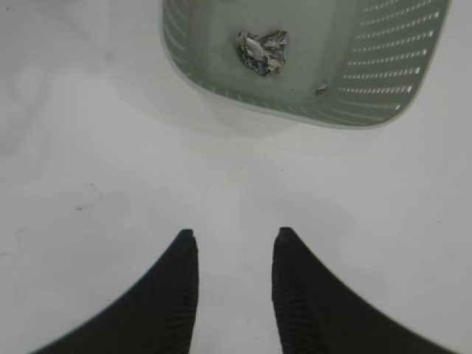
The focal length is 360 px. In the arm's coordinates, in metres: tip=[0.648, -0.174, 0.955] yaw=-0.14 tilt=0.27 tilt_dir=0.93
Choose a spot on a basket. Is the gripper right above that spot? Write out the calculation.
Basket: at (369, 48)
Where the gripper would land: (202, 155)
Gap right in the image ~ 0.121 m
Gap up in the image ~ 0.079 m
Image right, in the arm's axes = (cos(yaw), sin(yaw)) = (cos(-0.14), sin(-0.14)) = (0.990, -0.140)
Image up, in the arm's axes = (-sin(yaw), cos(yaw)) = (0.140, 0.990)
Move = gap right * image right + gap up * image up = 0.121 * (0.990, -0.140) + 0.079 * (0.140, 0.990) = (0.131, 0.061) m
Goal = tip + move = (0.648, -0.174) + (0.131, 0.061) = (0.779, -0.113) m
Distance to move = sqrt(0.131**2 + 0.061**2) = 0.145 m
Lined up (within 0.02 m)? 0.145 >= 0.02, so no
